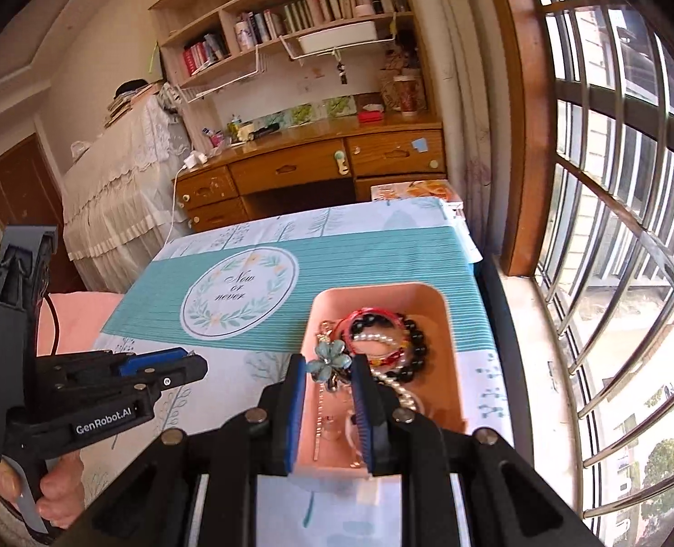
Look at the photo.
Operator: what depth is the spot at pixel (337, 108) at
Robot: 127.1 centimetres
Operator: From the camera, how far is the spot at pixel (156, 188)?
Robot: 113.1 centimetres
Operator: Depth to the spot at pixel (132, 163), please.
Robot: 108.6 centimetres
Operator: How far would I have to move to get from the spot at pixel (156, 188) to the spot at pixel (433, 426) in a straight line?
Robot: 148.8 centimetres
Operator: how far is the spot at pixel (337, 108) from the spot at pixel (132, 163) in real life
Robot: 112.6 centimetres
